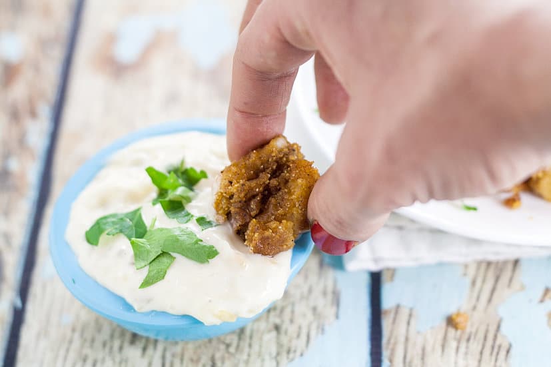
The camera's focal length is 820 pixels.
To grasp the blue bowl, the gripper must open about 0.071 m.
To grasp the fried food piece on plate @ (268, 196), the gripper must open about 0.028 m.
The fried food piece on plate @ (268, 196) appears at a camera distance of 0.263 m.
